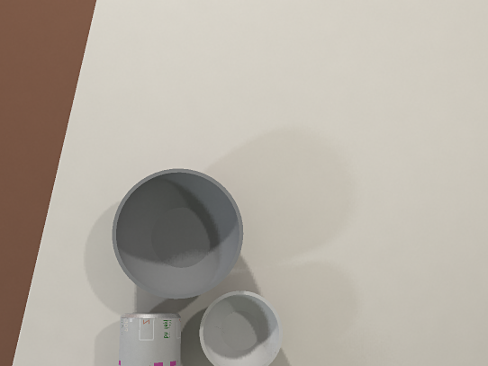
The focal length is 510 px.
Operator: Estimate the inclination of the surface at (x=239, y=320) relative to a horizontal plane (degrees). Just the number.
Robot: 0
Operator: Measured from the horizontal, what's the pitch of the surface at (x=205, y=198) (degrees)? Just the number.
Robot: 49
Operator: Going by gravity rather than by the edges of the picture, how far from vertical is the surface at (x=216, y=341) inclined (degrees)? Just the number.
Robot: 38
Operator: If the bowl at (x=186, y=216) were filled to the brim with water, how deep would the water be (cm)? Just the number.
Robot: 5.5
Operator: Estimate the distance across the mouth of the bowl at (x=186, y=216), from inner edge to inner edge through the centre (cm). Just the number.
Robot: 15.0
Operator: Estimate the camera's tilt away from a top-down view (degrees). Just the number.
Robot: 13
